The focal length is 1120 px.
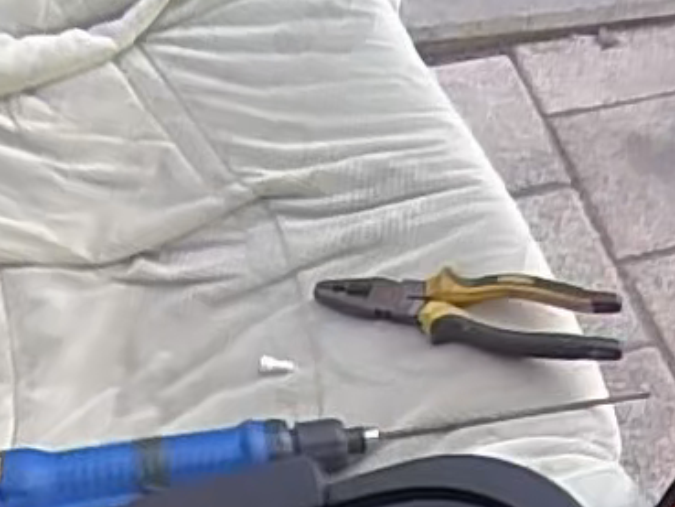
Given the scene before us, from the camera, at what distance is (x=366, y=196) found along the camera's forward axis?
0.780 metres

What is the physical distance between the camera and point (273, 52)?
0.863 metres

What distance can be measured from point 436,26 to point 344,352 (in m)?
0.818

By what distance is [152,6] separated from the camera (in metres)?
0.907

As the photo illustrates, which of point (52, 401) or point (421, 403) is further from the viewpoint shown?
point (52, 401)

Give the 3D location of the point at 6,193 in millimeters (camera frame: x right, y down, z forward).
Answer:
(-228, -41, 827)

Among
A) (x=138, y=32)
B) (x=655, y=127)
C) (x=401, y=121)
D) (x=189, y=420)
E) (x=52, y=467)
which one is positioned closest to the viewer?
(x=52, y=467)

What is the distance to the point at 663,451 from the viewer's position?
1062 millimetres

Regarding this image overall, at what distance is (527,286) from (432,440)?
117 millimetres

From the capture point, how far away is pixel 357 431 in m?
0.653

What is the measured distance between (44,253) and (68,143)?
92 mm

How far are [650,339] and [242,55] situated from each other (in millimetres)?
554

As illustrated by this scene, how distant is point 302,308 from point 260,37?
0.245 metres

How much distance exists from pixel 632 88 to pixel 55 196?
0.820 m

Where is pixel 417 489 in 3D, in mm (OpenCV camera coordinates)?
(30, 88, 414)

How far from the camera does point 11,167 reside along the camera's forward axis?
0.840 meters

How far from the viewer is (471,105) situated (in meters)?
1.366

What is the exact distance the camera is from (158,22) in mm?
901

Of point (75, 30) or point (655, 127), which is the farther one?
point (655, 127)

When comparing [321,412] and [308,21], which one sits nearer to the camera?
[321,412]

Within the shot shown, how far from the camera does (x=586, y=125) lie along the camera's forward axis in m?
1.373

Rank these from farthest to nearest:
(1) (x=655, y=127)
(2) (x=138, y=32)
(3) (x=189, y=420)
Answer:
1. (1) (x=655, y=127)
2. (2) (x=138, y=32)
3. (3) (x=189, y=420)

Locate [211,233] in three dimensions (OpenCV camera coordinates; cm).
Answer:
(-8.6, -1.3, 79.6)
